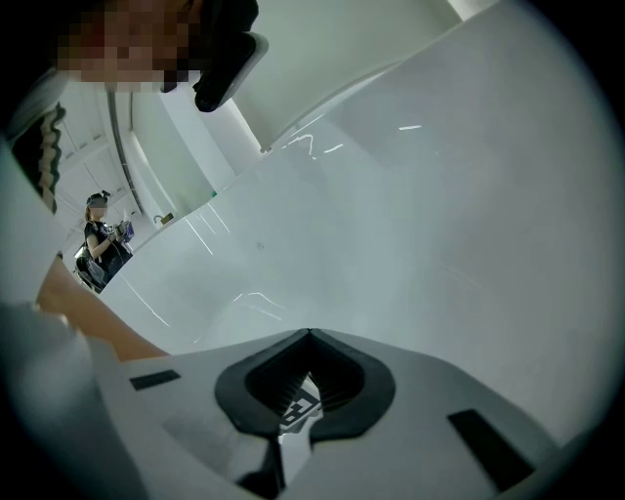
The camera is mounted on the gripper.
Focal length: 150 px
Q1. Estimate the true distance between pixel (229, 173) and pixel (446, 307). (in inches) Return JSON.
A1. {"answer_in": 30.5}

Q2. What's the spatial distance between pixel (235, 163) and pixel (180, 198) (inches)? Return JSON.
A2. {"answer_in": 49.5}

Q3. In the actual world, pixel (282, 119) is how far from pixel (297, 129) (inches)? Return JSON.
A3. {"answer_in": 2.8}

Q4. Of the two, pixel (180, 198) and pixel (446, 307), which is closest to the camera? Return JSON.
A4. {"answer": "pixel (446, 307)"}

